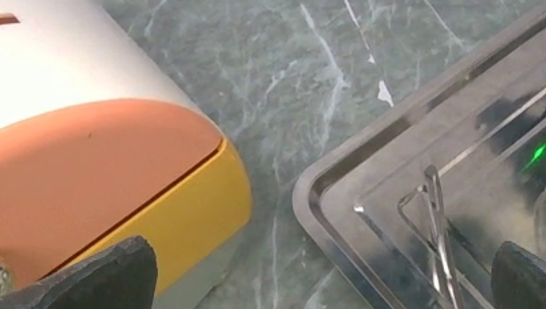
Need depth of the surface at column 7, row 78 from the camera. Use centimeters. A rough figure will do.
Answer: About 22 cm
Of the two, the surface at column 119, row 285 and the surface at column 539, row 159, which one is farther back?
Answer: The surface at column 539, row 159
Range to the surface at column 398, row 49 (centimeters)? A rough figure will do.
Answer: About 52 cm
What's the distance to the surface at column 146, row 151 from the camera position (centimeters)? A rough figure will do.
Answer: About 25 cm
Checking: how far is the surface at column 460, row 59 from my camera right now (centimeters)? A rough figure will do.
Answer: About 50 cm
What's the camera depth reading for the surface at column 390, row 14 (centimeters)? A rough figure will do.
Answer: About 54 cm
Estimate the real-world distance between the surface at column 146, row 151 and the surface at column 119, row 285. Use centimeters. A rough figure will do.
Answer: About 12 cm
